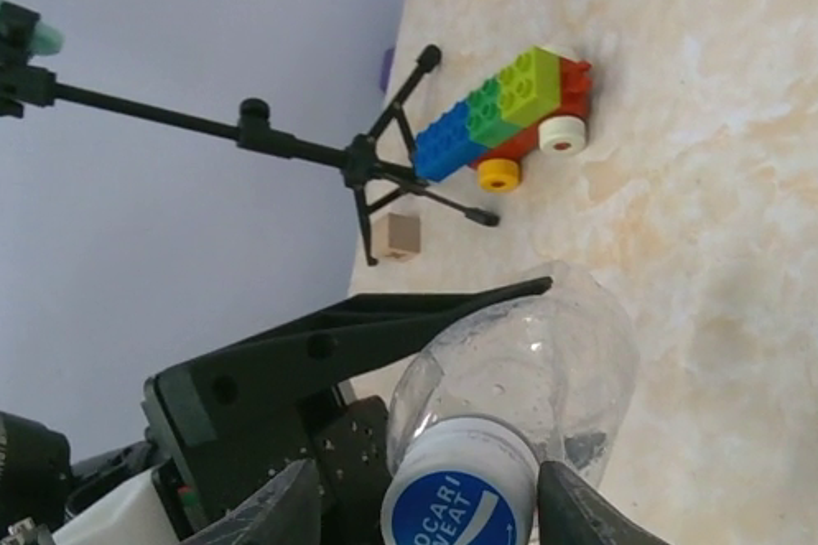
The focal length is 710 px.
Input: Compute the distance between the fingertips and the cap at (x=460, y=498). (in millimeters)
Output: ~16 mm.
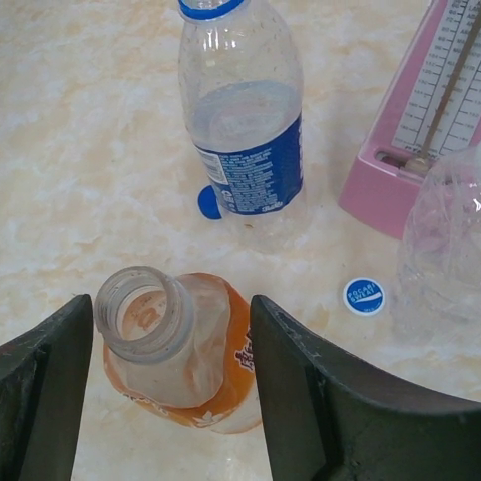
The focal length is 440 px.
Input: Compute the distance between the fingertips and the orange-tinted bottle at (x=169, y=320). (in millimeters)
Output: ~16 mm.
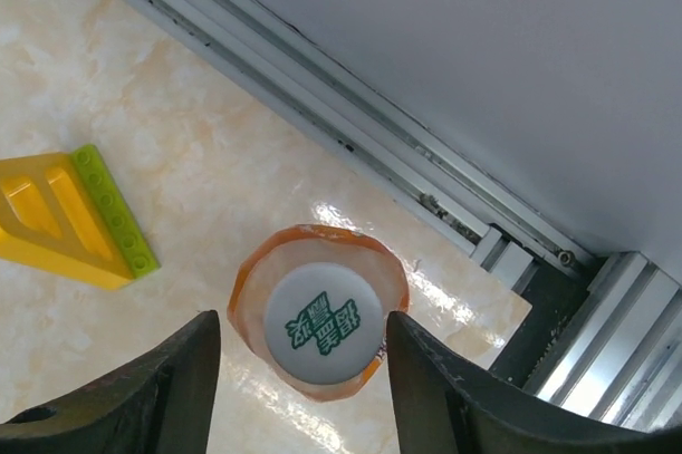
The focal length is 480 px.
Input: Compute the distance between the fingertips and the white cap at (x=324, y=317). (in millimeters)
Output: ~21 mm.
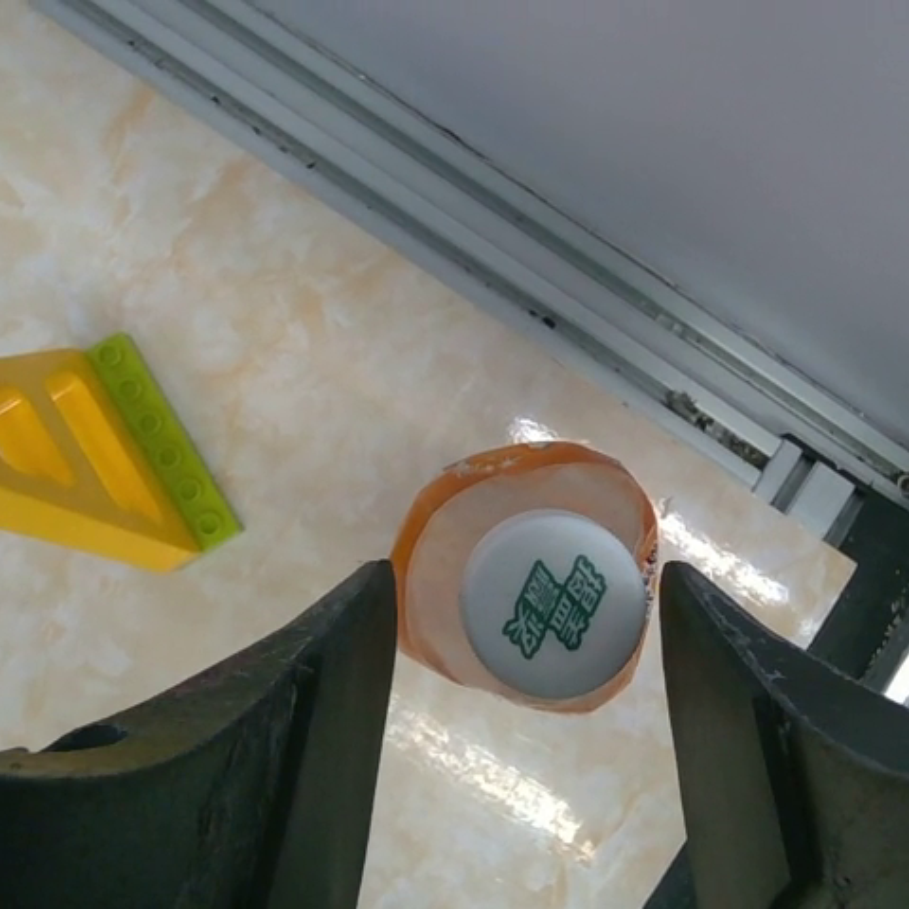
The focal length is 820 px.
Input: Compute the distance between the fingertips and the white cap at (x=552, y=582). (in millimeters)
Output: ~16 mm.
